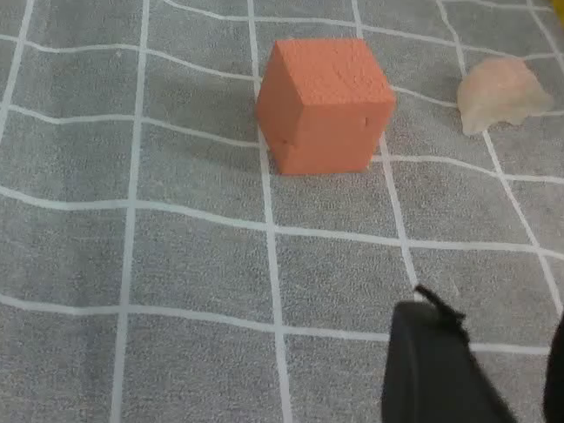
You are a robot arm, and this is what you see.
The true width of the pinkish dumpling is 0.034 m.
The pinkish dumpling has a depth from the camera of 0.324 m.
